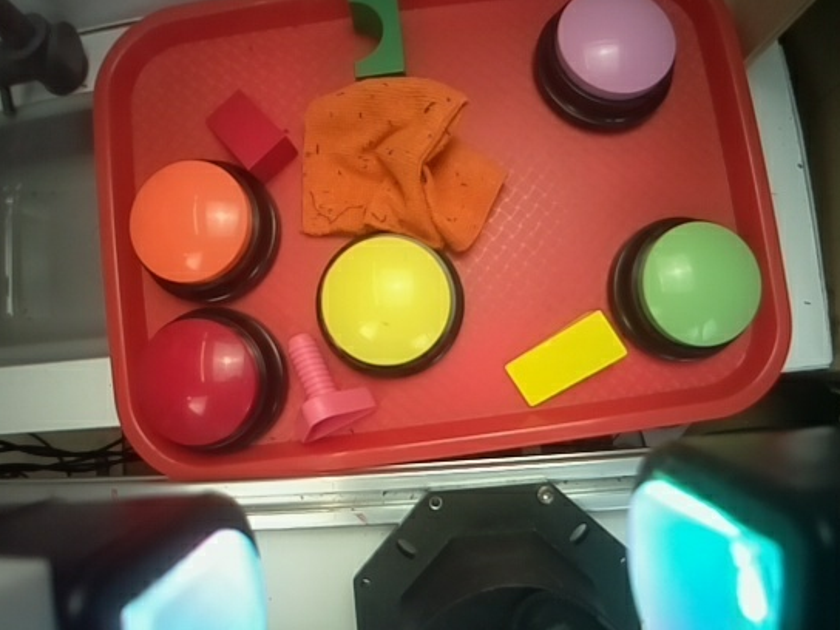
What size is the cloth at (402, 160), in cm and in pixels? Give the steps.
Real size ~ 12.2 cm
Edges: (305, 150), (503, 171)
Size in pixels = sqrt((503 - 305)**2 + (171 - 150)**2) = 199 px
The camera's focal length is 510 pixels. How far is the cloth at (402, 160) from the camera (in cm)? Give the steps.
Distance = focal length * real size / size in pixels = 510 * 12.2 / 199 = 31.3 cm
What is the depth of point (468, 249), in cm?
31.1
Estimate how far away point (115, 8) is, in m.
0.311
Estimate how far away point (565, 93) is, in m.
0.303
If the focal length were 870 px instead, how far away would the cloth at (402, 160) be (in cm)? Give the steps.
Distance = focal length * real size / size in pixels = 870 * 12.2 / 199 = 53.3 cm
